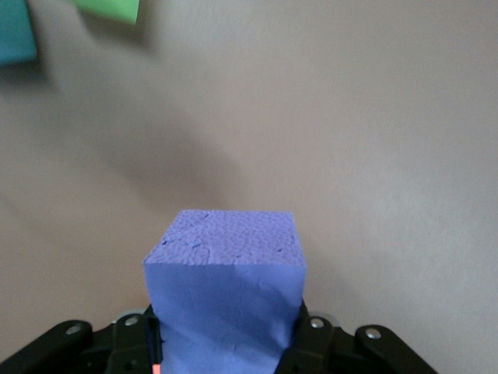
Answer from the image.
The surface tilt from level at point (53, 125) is 0°.
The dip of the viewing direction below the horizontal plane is 79°.
